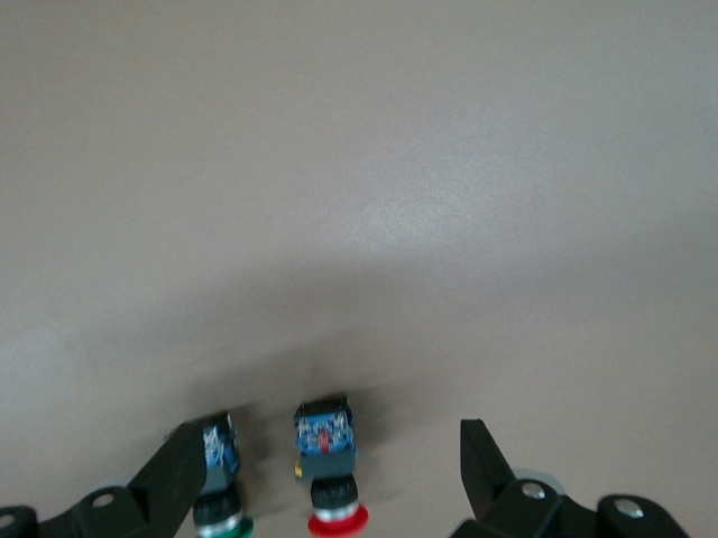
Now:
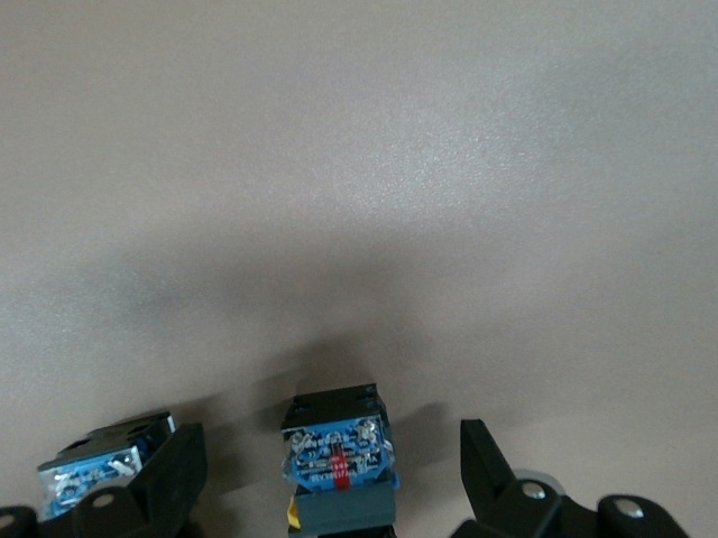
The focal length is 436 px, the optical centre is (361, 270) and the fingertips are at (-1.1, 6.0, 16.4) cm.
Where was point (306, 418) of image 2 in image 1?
[306, 414]
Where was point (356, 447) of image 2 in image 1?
[332, 430]
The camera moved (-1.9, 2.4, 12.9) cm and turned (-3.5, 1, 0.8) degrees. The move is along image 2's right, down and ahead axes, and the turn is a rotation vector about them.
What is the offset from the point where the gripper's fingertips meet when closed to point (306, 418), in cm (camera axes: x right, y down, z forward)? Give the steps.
In image 1: (306, 414)
Lens distortion: small
Corrected for the turn = (306, 414) rotated by (3.5, -1, -0.8) degrees = (301, 386)
Parallax in y = 386 − 418 = -32 px
Pixels from centre = 386 − 270 = 116 px
Depth = (focal length × move down − pixels from centre × move ahead) / parallax = (436 × 2.4 − 116 × 12.9) / (-32) = (1046.4 − 1496.4) / (-32) = -450 / (-32) = 14.1 cm
Right of the camera = (x − centre x) × depth / focal length = (306 − 361) × 14.1 / 436 = -1.8 cm
Down from the camera = (y − centre y) × depth / focal length = (418 − 270) × 14.1 / 436 = 4.8 cm
Offset = (right, down, depth) − fingertips = (-1.8, 4.8, 14.1) − (-1.1, 6.0, 16.4) = (-0.7, -1.2, -2.3) cm
Between the fingers? maybe
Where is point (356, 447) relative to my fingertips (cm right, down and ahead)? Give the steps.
In image 1: (332, 430)
Lens distortion: small
Corrected for the turn = (332, 430) rotated by (3.5, -1, -0.8) degrees = (327, 401)
Parallax in y = 401 − 447 = -46 px
Pixels from centre = 401 − 270 = 131 px
Depth = (focal length × move down − pixels from centre × move ahead) / parallax = (436 × 2.4 − 131 × 12.9) / (-46) = (1046.4 − 1689.9) / (-46) = -643.5 / (-46) = 14.0 cm
Right of the camera = (x − centre x) × depth / focal length = (356 − 361) × 14.0 / 436 = -0.2 cm
Down from the camera = (y − centre y) × depth / focal length = (447 − 270) × 14.0 / 436 = 5.7 cm
Offset = (right, down, depth) − fingertips = (-0.2, 5.7, 14.0) − (-1.1, 6.0, 16.4) = (0.9, -0.3, -2.4) cm
Between the fingers? yes
